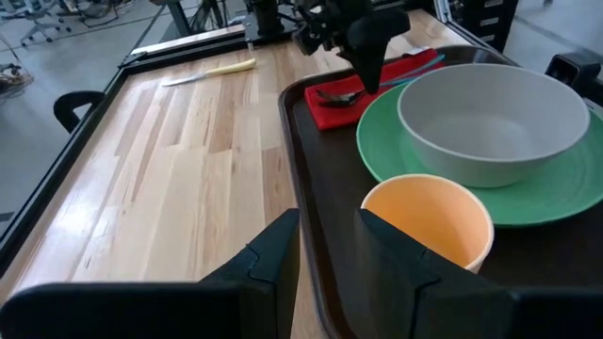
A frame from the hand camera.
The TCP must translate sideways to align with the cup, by 4 inches to the right.
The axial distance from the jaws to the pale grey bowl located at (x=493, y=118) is 11 inches.
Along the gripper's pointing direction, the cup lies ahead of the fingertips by 5 inches.
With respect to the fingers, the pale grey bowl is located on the right.
